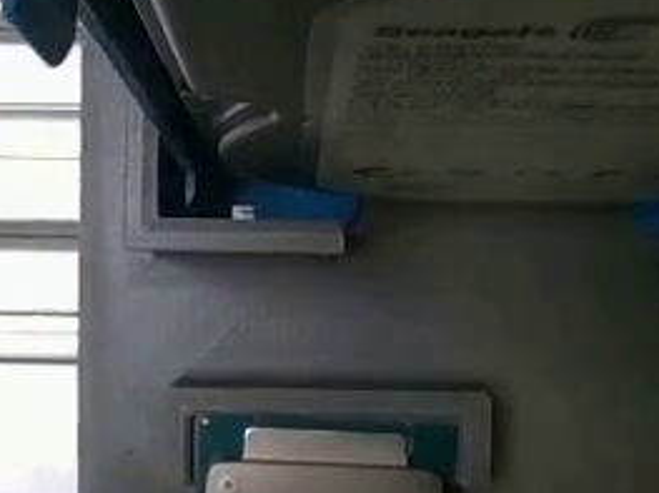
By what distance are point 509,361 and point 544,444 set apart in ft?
0.06

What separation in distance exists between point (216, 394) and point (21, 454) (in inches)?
1.77

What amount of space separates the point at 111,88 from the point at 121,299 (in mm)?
40

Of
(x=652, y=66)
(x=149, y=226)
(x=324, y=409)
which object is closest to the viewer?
(x=652, y=66)

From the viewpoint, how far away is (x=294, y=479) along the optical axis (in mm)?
172

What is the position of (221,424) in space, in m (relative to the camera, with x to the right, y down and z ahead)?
(-0.019, 0.032, 0.174)

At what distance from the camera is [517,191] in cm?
15.8

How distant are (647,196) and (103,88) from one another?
99mm

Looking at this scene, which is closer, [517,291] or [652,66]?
[652,66]

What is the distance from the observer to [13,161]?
0.19 m

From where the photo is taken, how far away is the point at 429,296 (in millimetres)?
185

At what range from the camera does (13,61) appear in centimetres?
19.0

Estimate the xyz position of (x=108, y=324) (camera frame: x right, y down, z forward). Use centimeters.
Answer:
(-4.2, 1.5, 18.4)

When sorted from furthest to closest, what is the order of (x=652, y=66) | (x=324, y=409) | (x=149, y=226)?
1. (x=324, y=409)
2. (x=149, y=226)
3. (x=652, y=66)

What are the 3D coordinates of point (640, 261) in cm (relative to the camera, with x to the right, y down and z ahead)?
(5.7, 0.3, 18.7)

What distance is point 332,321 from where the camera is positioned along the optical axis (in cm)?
18.4

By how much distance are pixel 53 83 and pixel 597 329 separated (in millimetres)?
113

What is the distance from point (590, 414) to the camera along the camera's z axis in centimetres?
18.6

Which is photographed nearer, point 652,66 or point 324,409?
point 652,66

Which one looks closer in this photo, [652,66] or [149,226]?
[652,66]

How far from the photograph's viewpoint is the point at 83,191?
0.18 meters

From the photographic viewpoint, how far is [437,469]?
17.6cm

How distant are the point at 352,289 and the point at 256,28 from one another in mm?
116
